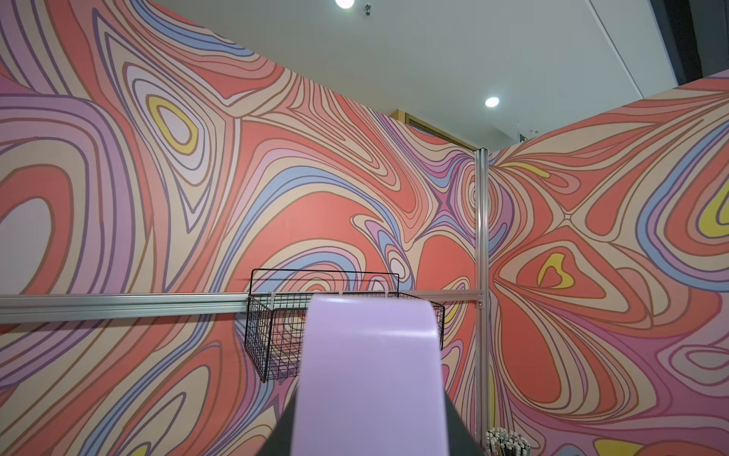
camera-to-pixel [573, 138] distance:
29.5 inches
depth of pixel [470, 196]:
37.8 inches
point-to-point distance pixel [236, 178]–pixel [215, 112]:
4.9 inches
